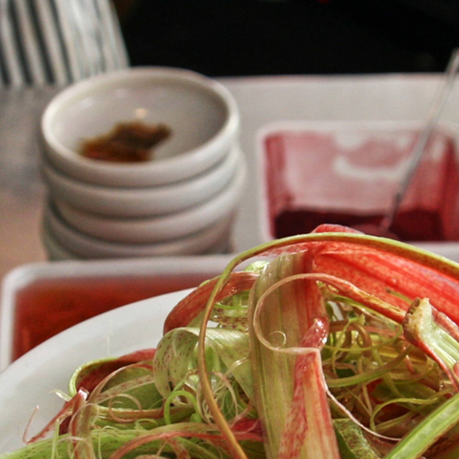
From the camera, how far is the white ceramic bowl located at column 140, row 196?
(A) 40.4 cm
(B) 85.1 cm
(B) 85.1 cm
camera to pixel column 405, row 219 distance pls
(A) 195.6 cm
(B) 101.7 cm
(B) 101.7 cm
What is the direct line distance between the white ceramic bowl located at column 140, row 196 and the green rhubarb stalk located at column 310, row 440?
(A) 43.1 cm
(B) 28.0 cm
(B) 28.0 cm
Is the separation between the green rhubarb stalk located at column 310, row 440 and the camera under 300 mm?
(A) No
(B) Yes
(A) No
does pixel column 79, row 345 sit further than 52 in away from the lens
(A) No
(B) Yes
(A) No
